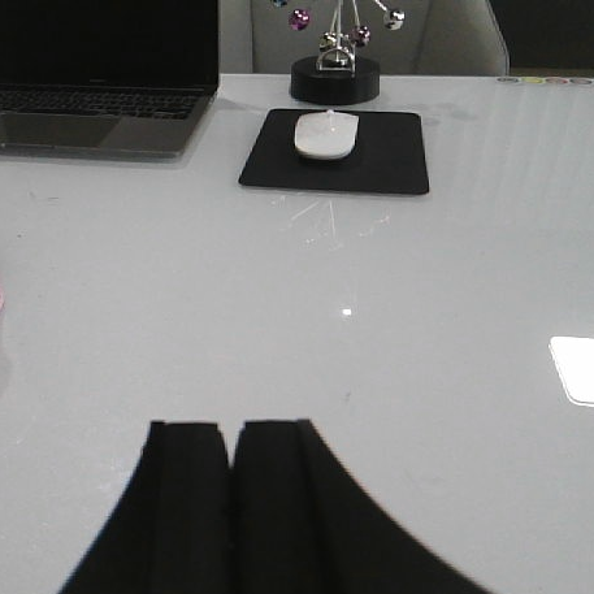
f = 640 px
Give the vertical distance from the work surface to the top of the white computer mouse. 28 millimeters
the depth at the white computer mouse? 602 millimeters
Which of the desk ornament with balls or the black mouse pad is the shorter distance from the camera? the black mouse pad
